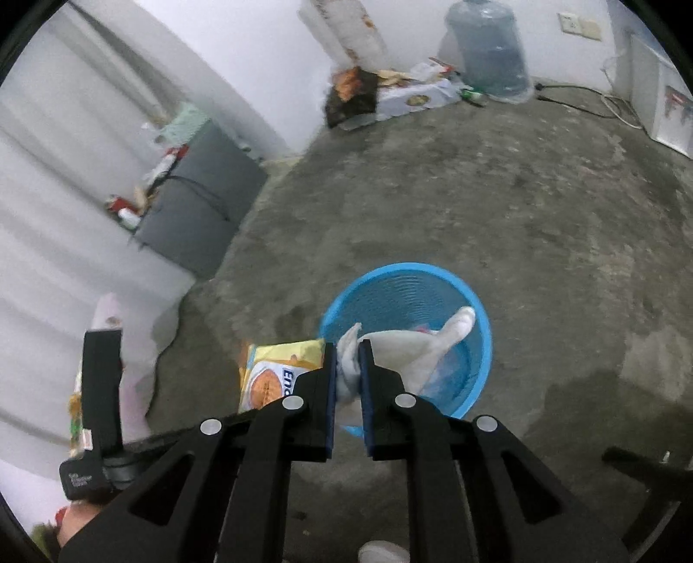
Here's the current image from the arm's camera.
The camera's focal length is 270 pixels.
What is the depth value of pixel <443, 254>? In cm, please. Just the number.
55.5

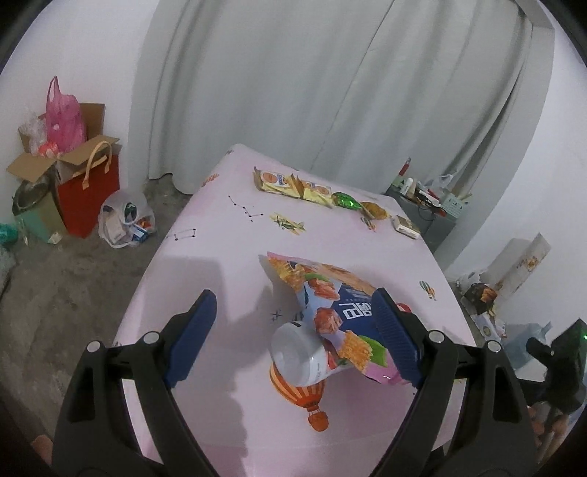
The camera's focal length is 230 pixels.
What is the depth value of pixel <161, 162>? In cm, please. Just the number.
103.8

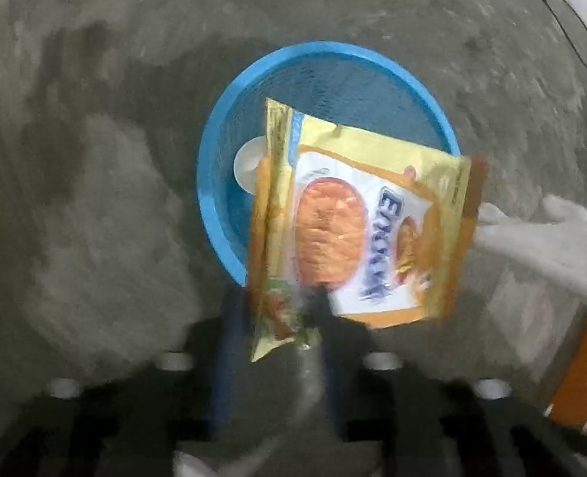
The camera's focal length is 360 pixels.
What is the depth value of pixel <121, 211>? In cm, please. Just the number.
28.1

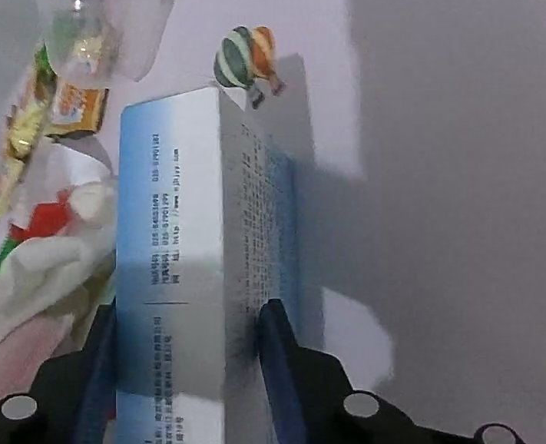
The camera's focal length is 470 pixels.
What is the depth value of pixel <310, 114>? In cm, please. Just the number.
16.6

